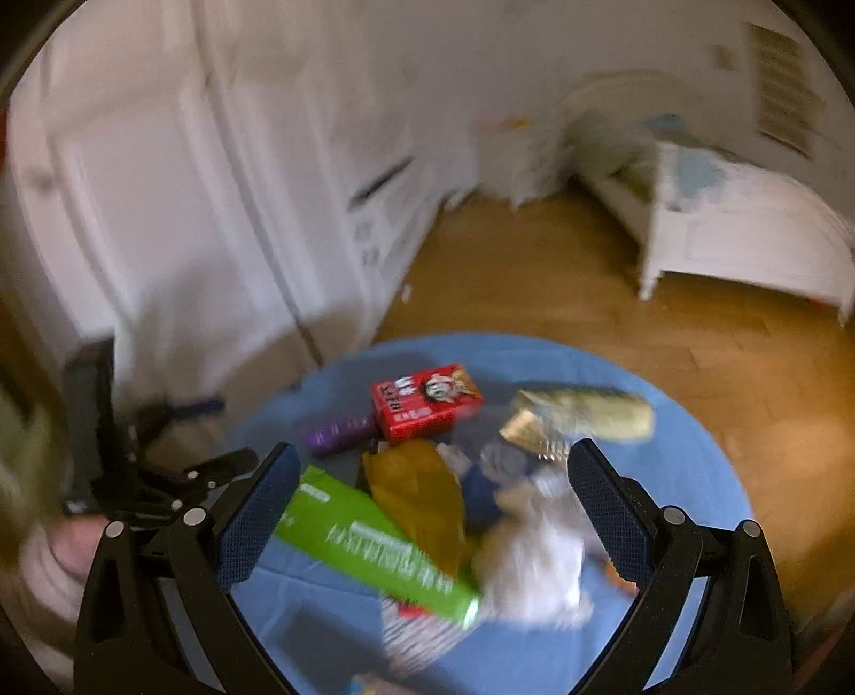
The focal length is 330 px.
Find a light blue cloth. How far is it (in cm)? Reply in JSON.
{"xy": [316, 618], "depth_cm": 19.3}
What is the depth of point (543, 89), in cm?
209.4
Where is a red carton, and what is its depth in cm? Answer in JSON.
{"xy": [422, 404], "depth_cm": 28.2}
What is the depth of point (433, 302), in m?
1.50
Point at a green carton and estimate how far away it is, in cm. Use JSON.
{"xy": [334, 522], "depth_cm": 19.6}
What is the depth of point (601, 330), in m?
1.20
